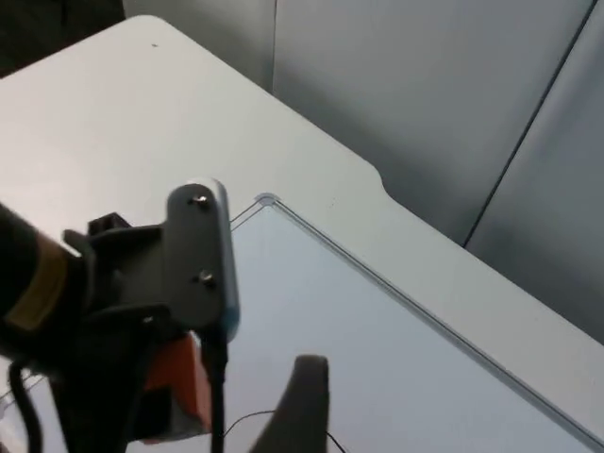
Input: Please determine how far apart the spot at pixel x=513, y=59 and the spot at pixel x=456, y=94 are.
[a] 7.1 inches [b] 3.4 inches
Output: b
Input: What's the camera depth reading for the spot at pixel x=456, y=94?
[a] 26.9 inches [b] 49.6 inches [c] 14.6 inches [d] 7.9 inches
Output: a
Input: Which of the spot at pixel x=338, y=191 and the spot at pixel x=513, y=59 is the camera farther from?
[a] the spot at pixel x=513, y=59 [b] the spot at pixel x=338, y=191
Output: b
Input: Which of the spot at pixel x=192, y=111 and the spot at pixel x=35, y=299 is at the front, depth-wise?
[a] the spot at pixel x=192, y=111 [b] the spot at pixel x=35, y=299
Output: b
